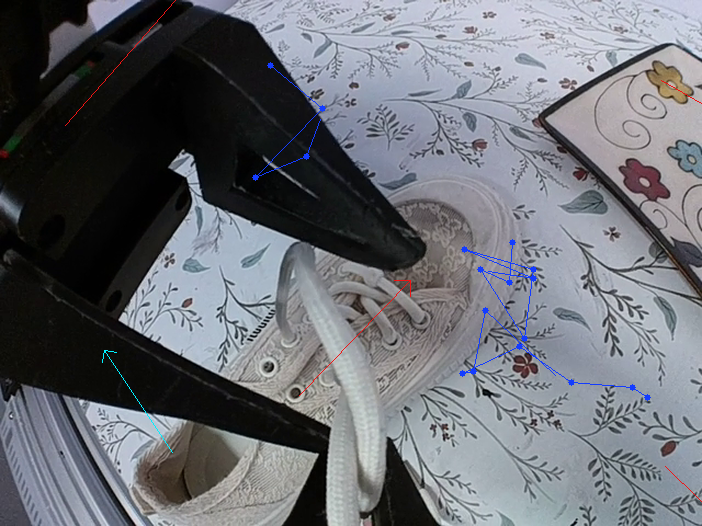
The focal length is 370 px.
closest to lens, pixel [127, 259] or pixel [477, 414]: pixel [127, 259]
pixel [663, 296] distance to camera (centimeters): 16.9
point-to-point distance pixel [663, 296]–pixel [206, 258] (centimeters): 32.9
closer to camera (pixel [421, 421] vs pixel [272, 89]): pixel [272, 89]
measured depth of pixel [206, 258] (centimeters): 29.2
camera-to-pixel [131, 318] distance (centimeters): 29.2
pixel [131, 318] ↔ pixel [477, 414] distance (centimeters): 28.9
